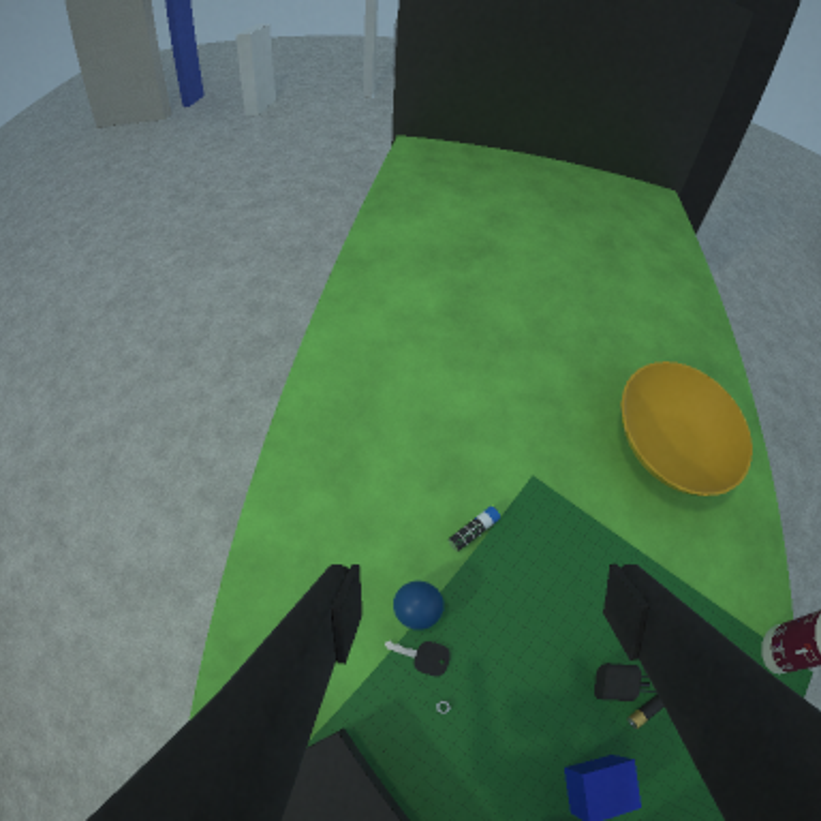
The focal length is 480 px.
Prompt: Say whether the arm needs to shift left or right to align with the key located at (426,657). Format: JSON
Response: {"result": "left"}

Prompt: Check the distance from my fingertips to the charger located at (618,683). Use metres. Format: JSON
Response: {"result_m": 0.294}

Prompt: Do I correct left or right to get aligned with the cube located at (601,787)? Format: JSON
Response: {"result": "right"}

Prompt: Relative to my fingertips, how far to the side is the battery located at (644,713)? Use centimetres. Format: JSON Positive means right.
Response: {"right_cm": 15.2}

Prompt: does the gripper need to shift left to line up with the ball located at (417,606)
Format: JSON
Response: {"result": true}

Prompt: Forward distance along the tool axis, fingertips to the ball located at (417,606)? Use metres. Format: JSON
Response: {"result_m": 0.204}

